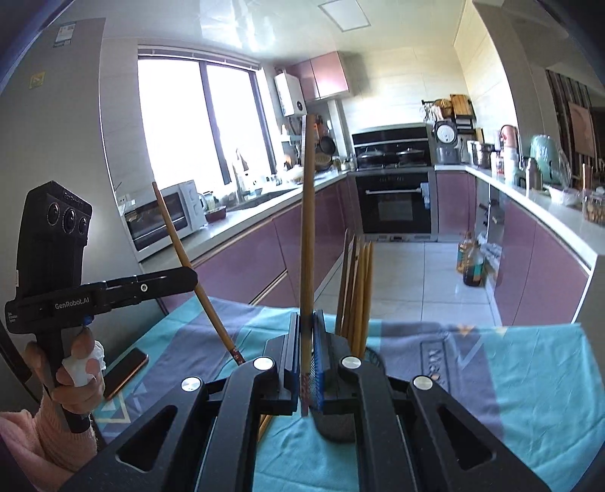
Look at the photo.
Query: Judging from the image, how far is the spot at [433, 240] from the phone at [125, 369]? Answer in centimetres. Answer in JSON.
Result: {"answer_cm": 259.7}
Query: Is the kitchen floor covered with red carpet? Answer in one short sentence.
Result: No, the floor has pale, shiny tiles.
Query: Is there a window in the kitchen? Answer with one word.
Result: Yes
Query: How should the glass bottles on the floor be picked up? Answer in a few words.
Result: Grip gently and keep them upright.
